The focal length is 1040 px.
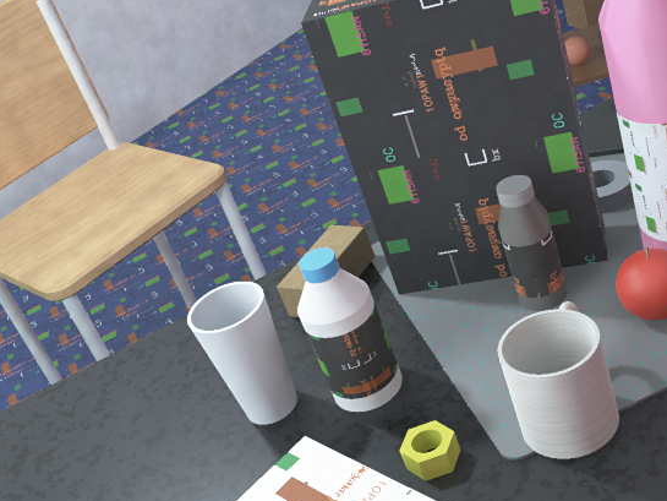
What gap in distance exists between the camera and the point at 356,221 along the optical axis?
8.796 feet

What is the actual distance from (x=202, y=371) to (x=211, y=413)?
67 mm

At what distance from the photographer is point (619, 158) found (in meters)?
1.074

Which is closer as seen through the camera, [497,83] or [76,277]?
[497,83]

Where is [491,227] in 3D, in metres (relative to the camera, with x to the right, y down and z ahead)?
(0.143, -0.021, 0.939)

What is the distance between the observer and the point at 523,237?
87.1 centimetres

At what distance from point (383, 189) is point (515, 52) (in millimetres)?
176

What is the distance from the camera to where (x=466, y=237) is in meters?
0.950

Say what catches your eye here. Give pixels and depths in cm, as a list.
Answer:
- nut [425,442]: 81.7 cm
- mug [567,397]: 73.0 cm
- bottle [346,335]: 84.0 cm

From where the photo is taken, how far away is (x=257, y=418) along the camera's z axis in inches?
35.78

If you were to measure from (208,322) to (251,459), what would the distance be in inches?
4.79

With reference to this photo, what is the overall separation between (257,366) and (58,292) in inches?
44.00

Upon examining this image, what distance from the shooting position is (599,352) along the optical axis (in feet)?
2.403

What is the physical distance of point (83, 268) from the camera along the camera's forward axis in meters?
1.928

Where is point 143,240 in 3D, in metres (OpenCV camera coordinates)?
(-0.359, -0.019, 1.990)

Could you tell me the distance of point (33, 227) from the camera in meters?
2.148

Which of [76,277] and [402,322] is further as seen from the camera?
[76,277]
